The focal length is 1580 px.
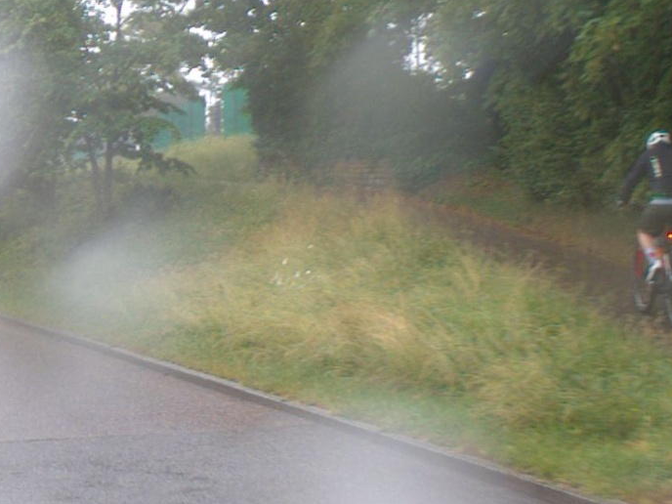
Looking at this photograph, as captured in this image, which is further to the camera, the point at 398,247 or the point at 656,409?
the point at 398,247

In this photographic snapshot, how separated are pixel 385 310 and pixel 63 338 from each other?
6.72 m

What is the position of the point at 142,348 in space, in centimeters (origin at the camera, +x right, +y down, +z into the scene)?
(-208, 99, 1682)

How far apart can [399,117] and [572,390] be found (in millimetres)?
21399

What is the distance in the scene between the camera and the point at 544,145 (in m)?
24.0

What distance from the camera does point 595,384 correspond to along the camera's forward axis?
9874mm

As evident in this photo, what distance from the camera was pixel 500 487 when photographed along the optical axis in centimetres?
861

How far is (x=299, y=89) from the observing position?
36487mm

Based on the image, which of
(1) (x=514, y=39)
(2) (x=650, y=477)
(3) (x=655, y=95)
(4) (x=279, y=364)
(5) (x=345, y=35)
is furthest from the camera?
(5) (x=345, y=35)

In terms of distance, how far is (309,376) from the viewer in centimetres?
1282

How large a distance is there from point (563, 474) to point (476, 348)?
3063 millimetres

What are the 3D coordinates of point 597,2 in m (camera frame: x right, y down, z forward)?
(3.35, -3.06, 20.43)

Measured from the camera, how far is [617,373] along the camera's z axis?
986cm

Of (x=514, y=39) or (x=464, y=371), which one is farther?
(x=514, y=39)

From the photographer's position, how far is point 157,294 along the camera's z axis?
19.5 meters

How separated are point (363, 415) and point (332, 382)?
1.18m

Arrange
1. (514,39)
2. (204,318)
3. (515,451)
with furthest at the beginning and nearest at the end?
(514,39)
(204,318)
(515,451)

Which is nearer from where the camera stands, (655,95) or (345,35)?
(655,95)

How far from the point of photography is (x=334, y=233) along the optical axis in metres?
19.6

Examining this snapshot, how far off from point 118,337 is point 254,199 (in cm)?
1013

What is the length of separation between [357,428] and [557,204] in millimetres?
12840

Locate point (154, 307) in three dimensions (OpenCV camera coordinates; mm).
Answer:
(-2254, 659, 19560)

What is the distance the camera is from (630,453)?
28.0 ft
